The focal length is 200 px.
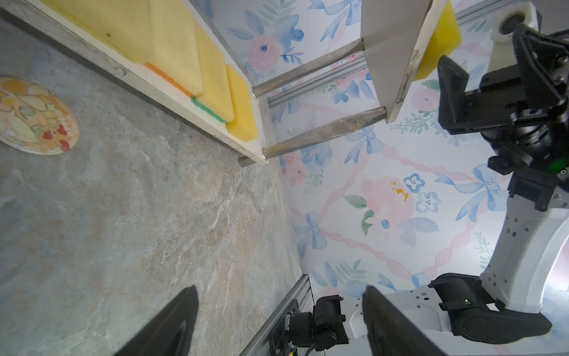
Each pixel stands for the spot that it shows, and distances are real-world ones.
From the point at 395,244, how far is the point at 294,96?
0.70 metres

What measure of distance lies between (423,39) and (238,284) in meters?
0.42

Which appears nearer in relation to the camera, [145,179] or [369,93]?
[145,179]

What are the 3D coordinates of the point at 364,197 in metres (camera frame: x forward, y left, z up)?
(0.762, -0.326, -0.052)

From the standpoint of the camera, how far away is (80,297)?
16.4 cm

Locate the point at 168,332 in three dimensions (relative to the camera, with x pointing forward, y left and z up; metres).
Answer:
(0.069, 0.039, -0.048)

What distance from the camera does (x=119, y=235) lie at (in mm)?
203

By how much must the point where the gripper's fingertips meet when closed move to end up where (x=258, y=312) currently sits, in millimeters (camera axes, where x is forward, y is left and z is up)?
(310, 43, -195)

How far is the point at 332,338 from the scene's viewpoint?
1.395ft

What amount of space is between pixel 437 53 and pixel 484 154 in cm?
60.7

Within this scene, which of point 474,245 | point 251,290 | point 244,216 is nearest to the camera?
point 251,290

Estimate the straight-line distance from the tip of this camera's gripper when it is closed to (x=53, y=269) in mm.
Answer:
185

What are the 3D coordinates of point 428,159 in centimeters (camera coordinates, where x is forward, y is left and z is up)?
(70.6, -52.9, 7.9)

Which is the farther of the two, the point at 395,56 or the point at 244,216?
the point at 244,216

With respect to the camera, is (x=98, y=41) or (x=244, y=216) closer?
(x=98, y=41)

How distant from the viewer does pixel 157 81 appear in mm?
212

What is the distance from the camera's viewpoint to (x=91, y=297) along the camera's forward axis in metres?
0.17

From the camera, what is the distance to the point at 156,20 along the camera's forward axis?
20.5 centimetres

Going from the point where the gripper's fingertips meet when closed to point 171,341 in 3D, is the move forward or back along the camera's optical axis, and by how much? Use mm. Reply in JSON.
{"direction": "back", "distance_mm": 22}

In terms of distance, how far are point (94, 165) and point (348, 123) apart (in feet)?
1.32

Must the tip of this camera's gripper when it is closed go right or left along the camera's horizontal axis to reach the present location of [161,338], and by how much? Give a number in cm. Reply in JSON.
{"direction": "left", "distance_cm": 3.8}

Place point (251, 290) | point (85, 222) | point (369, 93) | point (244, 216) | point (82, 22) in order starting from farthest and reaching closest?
point (369, 93) → point (244, 216) → point (251, 290) → point (85, 222) → point (82, 22)

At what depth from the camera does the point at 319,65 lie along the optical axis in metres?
0.46

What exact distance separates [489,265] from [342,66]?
2.511 ft

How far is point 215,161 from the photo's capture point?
1.276 ft

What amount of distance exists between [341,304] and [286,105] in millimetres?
778

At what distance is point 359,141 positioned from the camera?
31.53 inches
